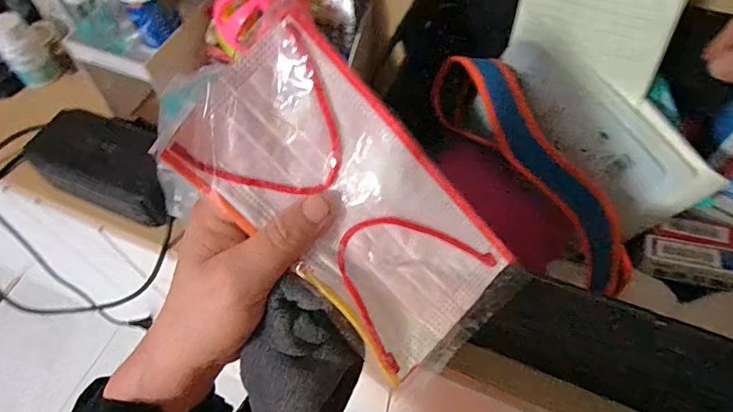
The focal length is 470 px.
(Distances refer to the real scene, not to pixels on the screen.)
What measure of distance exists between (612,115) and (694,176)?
0.08 m

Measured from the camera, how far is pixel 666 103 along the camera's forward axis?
1.349 ft

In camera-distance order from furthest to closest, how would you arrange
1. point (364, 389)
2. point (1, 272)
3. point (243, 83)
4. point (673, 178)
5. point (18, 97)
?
point (364, 389) > point (18, 97) > point (1, 272) > point (673, 178) > point (243, 83)

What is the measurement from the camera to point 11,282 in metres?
0.55

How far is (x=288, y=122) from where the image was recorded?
9.07 inches

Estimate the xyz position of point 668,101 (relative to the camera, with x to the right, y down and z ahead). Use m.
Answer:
(0.257, -0.089, 0.410)

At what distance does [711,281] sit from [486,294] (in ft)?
0.91

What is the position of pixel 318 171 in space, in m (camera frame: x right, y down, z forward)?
(-0.025, -0.018, 0.241)

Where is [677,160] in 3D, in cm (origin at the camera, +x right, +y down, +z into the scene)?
(24.9, -3.6, 38.6)

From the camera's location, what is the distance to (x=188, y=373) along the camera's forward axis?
0.24m

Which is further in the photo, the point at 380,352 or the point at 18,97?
the point at 18,97

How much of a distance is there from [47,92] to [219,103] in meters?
0.57

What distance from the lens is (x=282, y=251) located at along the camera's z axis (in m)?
0.23

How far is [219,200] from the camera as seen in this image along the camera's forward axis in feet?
0.76

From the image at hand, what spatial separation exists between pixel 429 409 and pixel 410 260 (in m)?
1.11

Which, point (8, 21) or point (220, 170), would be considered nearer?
point (220, 170)

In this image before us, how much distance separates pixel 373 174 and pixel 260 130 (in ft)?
0.20

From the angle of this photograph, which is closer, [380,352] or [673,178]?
[380,352]

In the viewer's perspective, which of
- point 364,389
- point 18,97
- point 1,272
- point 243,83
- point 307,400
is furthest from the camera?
point 364,389

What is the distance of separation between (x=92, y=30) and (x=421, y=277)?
45.9 cm

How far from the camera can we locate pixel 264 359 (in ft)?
0.82

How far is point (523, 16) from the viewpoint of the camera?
435mm

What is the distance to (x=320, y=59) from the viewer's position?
0.735ft
